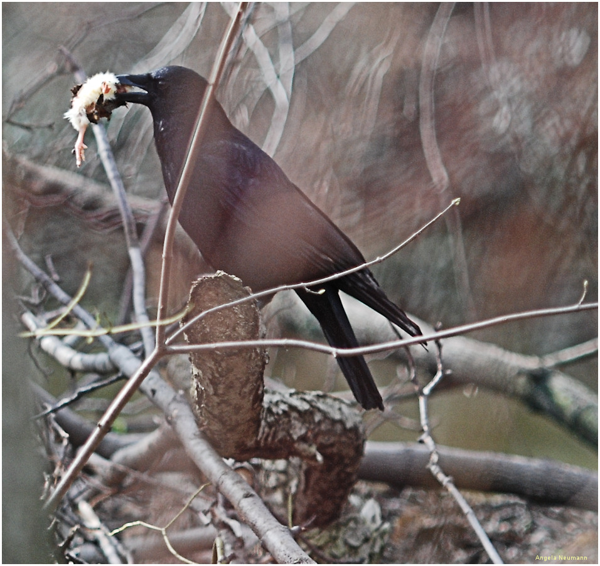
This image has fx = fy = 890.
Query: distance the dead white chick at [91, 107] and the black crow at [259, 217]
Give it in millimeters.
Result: About 216 millimeters apart.
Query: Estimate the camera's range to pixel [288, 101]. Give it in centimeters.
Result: 103.2 centimeters, roughly.
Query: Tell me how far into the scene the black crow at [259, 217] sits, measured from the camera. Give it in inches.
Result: I'd say 37.2 inches.
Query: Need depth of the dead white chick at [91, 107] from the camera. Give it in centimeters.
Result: Close to 95.7 centimeters.
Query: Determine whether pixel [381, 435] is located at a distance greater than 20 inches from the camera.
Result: yep
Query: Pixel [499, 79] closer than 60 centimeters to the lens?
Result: nope
